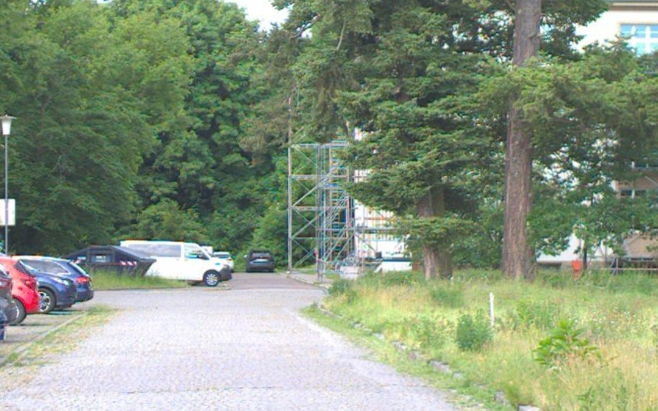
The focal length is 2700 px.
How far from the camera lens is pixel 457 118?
78810 mm

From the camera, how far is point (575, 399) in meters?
25.3

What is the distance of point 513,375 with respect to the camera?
3063 centimetres

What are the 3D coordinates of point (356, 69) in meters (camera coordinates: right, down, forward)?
(0.81, -4.00, 80.08)

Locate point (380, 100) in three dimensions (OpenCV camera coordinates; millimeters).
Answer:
(1505, -3023, 78887)

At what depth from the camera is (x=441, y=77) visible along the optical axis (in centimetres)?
7962

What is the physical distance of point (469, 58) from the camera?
79.7m

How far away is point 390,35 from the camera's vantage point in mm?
77557

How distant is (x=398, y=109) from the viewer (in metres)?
78.9

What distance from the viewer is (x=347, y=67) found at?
7951 centimetres

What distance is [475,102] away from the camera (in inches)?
3089

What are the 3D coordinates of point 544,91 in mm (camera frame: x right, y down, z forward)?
(5856, -3060, 73987)
